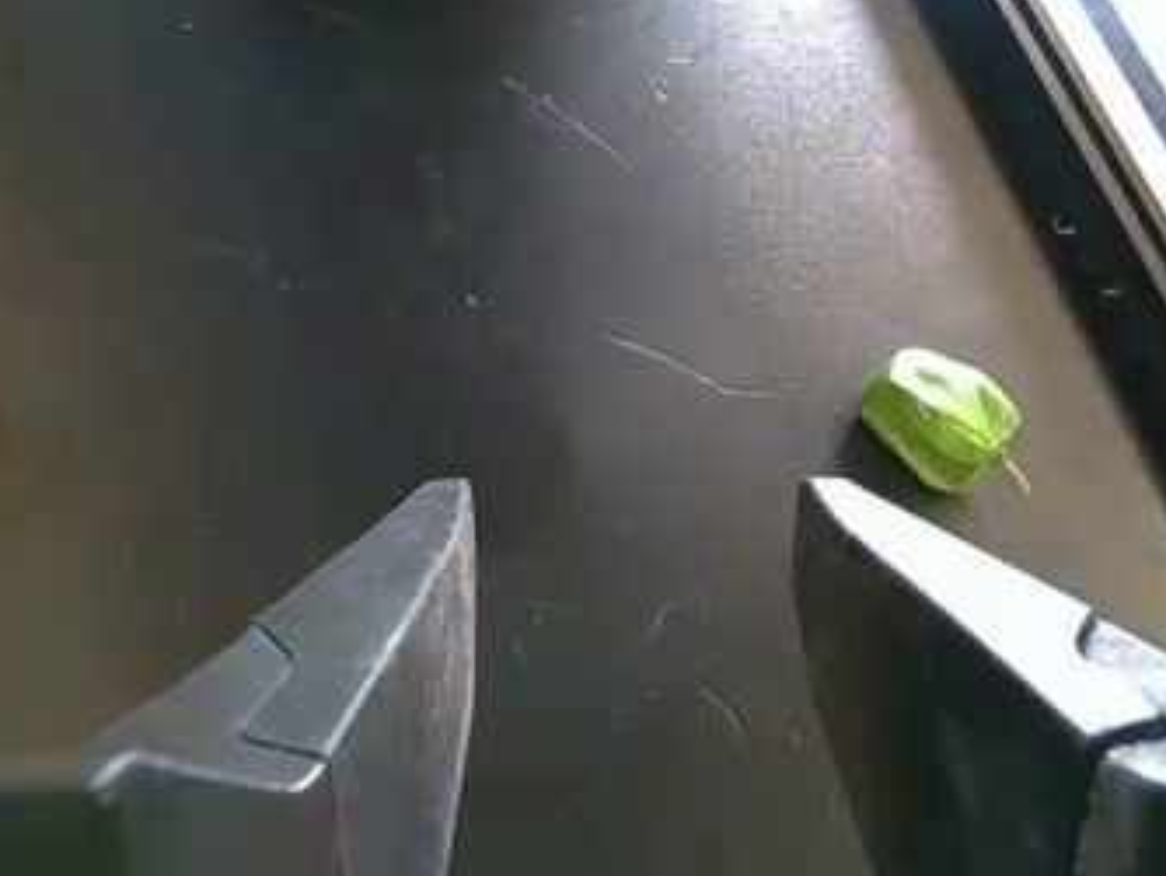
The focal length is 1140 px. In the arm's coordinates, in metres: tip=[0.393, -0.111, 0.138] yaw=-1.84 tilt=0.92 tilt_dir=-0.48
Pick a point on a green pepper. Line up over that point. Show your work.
Green pepper: pixel (940, 417)
Going straight down, the gripper lands at: (409, 776)
Offset right in the picture ≈ 0.125 m
Offset up in the picture ≈ 0.086 m
Picture right, in the arm's axes = (cos(yaw), sin(yaw)) = (cos(-1.84), sin(-1.84)) = (-0.266, -0.964)
Picture up, in the arm's axes = (-sin(yaw), cos(yaw)) = (0.964, -0.266)
Move = offset right × picture right + offset up × picture up = 0.125 × (-0.266, -0.964) + 0.086 × (0.964, -0.266) = (0.050, -0.143) m
New position = tip + move = (0.393, -0.111) + (0.050, -0.143) = (0.443, -0.254) m
Distance to move = √(0.050² + (-0.143)²) = 0.151 m
Lined up before moving (within 0.02 m)? 0.151 ≥ 0.02, so no
